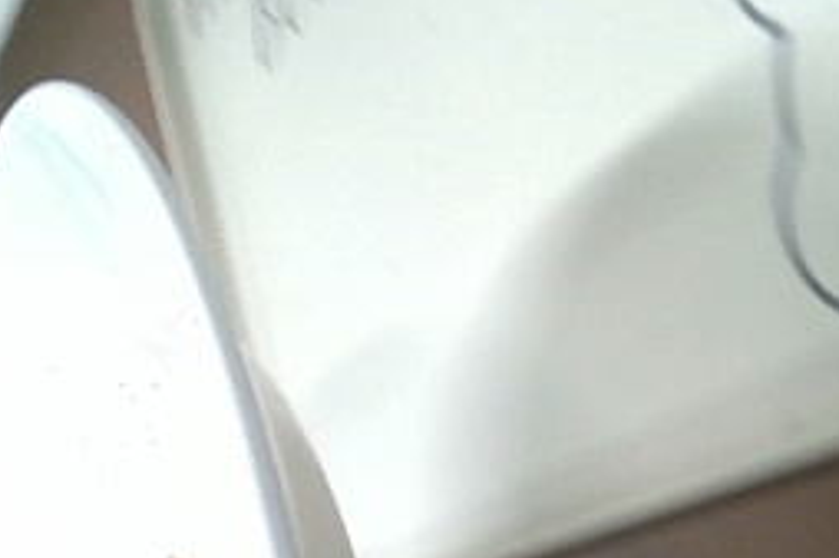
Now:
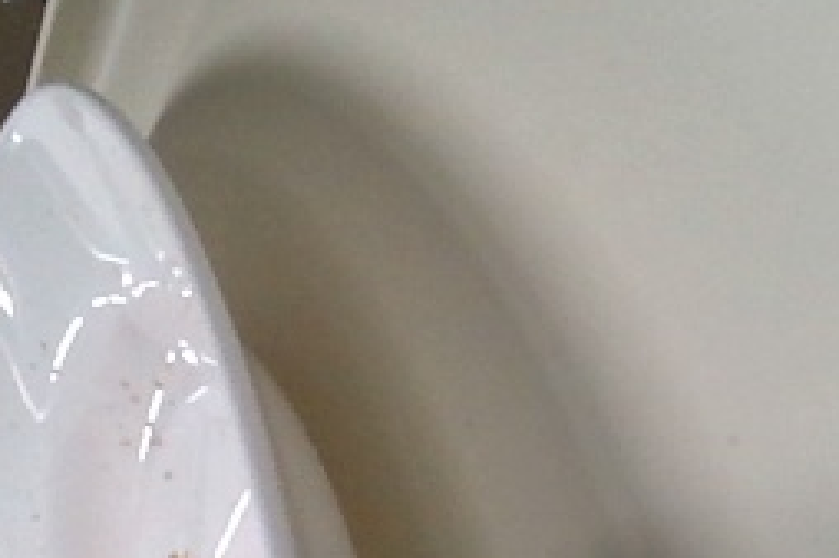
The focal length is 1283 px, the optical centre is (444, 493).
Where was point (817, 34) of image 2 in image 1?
out of view
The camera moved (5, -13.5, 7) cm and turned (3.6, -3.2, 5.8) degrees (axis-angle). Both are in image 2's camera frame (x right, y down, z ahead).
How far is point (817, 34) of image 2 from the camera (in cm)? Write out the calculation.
Match in image 1: out of view, so can't triangulate
Depth ~ 11.5 cm
